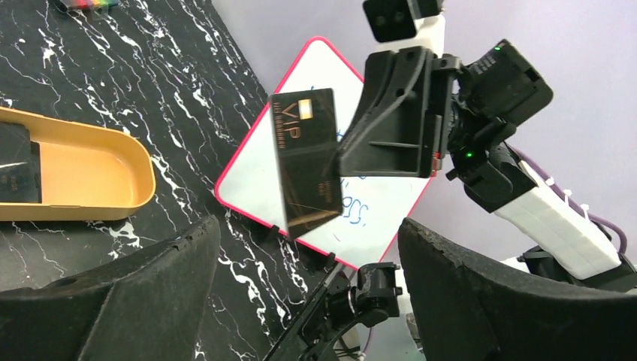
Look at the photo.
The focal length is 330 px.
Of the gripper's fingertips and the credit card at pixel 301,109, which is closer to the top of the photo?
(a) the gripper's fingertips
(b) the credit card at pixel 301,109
(b) the credit card at pixel 301,109
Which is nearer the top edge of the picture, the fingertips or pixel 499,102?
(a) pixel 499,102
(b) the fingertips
(a) pixel 499,102
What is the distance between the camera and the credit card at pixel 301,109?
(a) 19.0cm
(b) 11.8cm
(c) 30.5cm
(a) 19.0cm
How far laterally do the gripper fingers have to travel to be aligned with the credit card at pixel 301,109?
Left: 0.4cm
